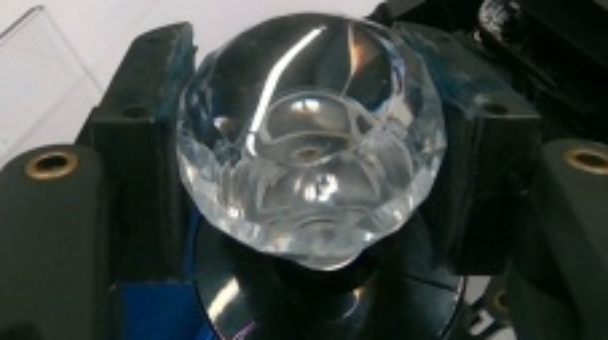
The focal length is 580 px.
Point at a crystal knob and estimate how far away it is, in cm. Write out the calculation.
Location: (312, 116)
Edges: (186, 93), (433, 175)
Size in pixels = sqrt((433 - 186)^2 + (175 - 93)^2) = 260 px
Actual size: about 4.0 cm
Distance from the camera = focal length * actual size / size in pixels = 580 * 4.0 / 260 = 8.9 cm
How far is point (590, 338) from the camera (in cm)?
6.1
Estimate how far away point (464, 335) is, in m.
0.14
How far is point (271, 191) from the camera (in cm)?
8.4
